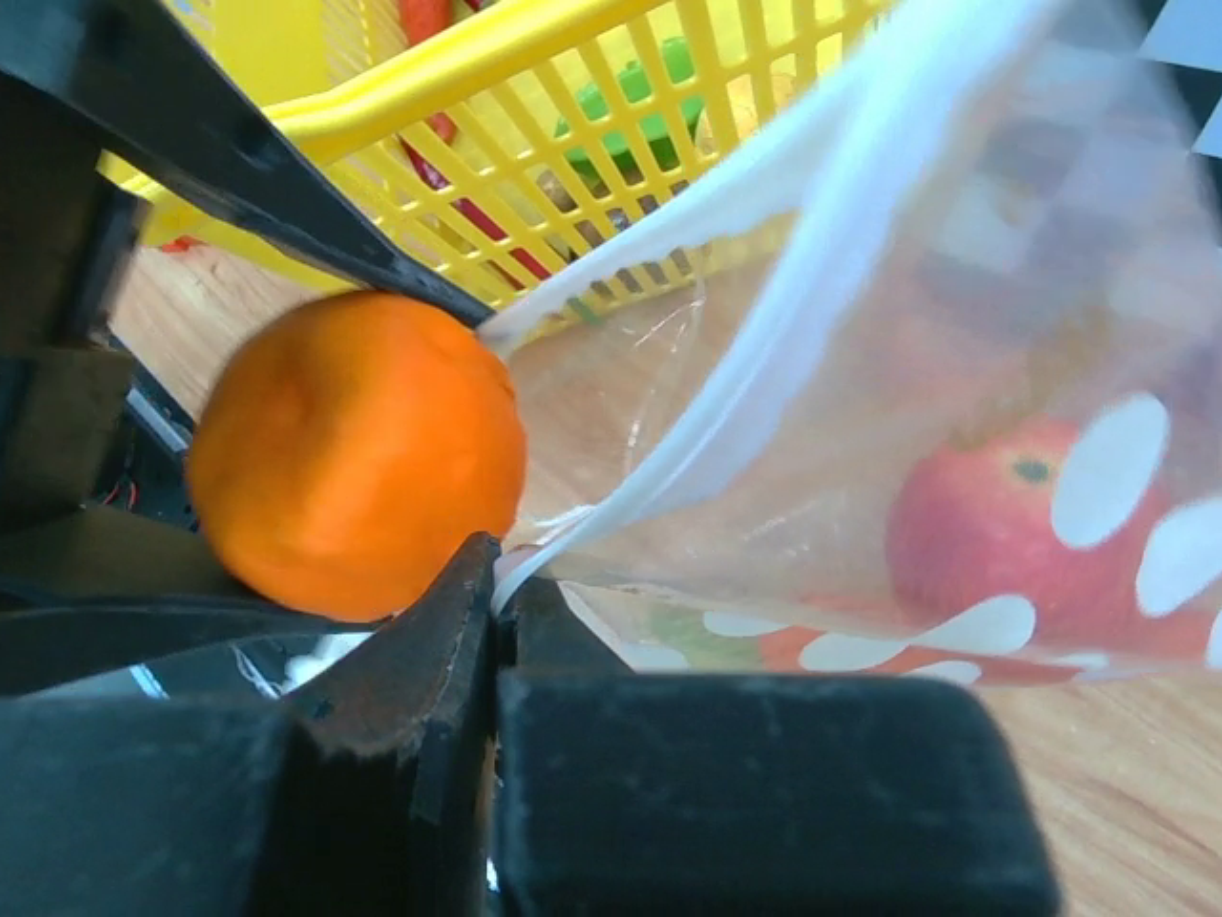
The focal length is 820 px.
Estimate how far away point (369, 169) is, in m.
0.28
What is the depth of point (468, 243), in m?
0.35
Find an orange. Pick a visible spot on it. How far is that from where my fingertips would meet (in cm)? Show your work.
Where the fingertips would meet: at (502, 553), depth ≈ 14.9 cm
Orange: at (356, 463), depth ≈ 14.8 cm
Forward = object depth - fingertip depth = 14.8 - 14.9 = -0.1 cm
Right of the fingertips ≈ -2.6 cm
Down from the fingertips ≈ -1.6 cm
Total distance = sqrt(forward^2 + right^2 + down^2) = sqrt((-0.1)^2 + (-2.6)^2 + (-1.6)^2) = 3.1 cm
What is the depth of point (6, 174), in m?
0.12
